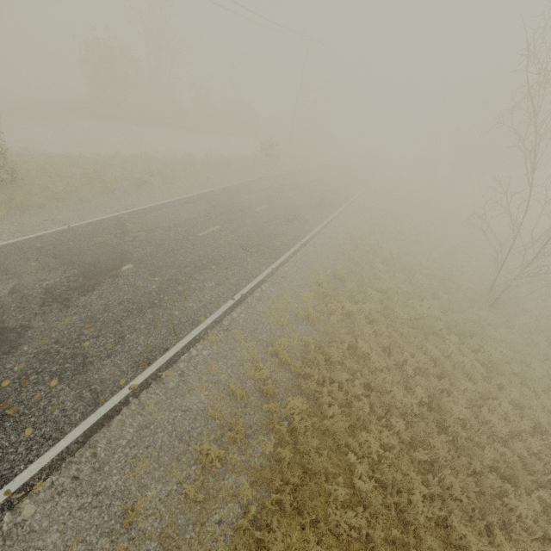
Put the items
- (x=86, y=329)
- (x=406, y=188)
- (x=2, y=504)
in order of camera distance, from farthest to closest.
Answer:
(x=406, y=188) → (x=86, y=329) → (x=2, y=504)

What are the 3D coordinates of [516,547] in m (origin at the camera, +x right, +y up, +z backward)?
(5.15, -5.82, -5.90)

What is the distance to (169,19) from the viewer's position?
29.8 metres

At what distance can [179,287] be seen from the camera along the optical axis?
31.2 ft

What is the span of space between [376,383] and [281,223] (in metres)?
10.3

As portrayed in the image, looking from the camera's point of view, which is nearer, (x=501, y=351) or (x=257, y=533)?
(x=257, y=533)

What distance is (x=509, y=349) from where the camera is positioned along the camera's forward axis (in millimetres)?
11852

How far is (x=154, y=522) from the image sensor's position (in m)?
4.83

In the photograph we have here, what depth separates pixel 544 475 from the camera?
730cm

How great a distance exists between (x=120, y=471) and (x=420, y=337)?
1051 cm

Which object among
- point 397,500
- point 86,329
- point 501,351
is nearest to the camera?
point 397,500

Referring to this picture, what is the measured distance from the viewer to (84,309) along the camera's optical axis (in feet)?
25.4

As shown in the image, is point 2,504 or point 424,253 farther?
point 424,253

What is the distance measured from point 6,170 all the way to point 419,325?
58.0ft

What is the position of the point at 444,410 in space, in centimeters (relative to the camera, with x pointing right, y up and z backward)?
(493, -392, -802)

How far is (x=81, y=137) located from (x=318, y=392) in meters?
25.5

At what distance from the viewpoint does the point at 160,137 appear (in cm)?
2742

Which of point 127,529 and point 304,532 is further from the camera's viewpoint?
point 304,532

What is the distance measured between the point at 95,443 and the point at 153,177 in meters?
15.1

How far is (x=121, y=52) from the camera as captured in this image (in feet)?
84.5

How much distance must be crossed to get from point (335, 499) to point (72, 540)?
4736 millimetres
